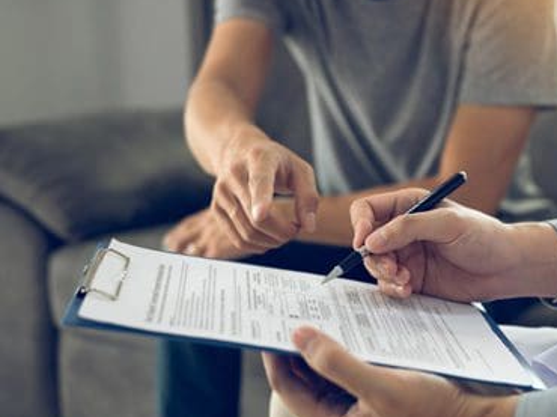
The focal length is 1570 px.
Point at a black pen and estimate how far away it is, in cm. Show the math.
Pixel: (413, 210)
Endpoints: (322, 283), (464, 173)
Size in the image = √((464 - 322)² + (283 - 173)²) = 180 px
Actual size ≈ 12.6 cm
Depth = focal length × actual size / size in the image = 1570 × 12.6 / 180 = 109.9 cm
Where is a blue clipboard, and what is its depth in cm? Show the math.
Pixel: (118, 328)
Endpoints: (73, 297), (542, 383)
Size in the image = √((542 - 73)² + (383 - 297)²) = 477 px
Actual size ≈ 29.3 cm
Depth = focal length × actual size / size in the image = 1570 × 29.3 / 477 = 96.4 cm
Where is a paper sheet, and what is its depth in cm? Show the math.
Pixel: (291, 307)
Endpoints: (97, 280), (535, 380)
Size in the image = √((535 - 97)² + (380 - 280)²) = 449 px
Actual size ≈ 28.7 cm
Depth = focal length × actual size / size in the image = 1570 × 28.7 / 449 = 100.4 cm
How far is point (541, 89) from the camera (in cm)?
156.5
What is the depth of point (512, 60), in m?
1.560
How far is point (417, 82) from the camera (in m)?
1.652
